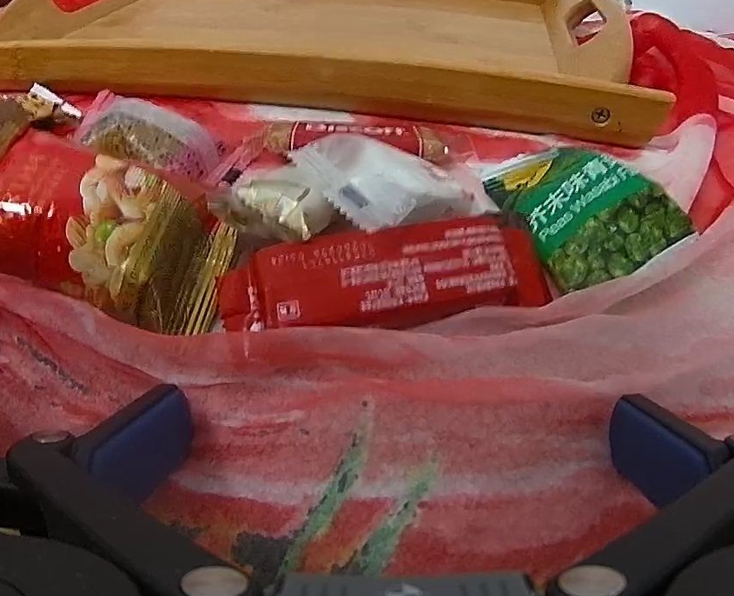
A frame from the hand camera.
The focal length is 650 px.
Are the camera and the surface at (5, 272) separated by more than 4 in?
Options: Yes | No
Yes

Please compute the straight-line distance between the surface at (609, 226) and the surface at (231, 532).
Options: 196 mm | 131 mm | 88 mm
131 mm

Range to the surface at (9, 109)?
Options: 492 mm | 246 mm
246 mm

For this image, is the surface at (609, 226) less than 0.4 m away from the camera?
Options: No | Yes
Yes

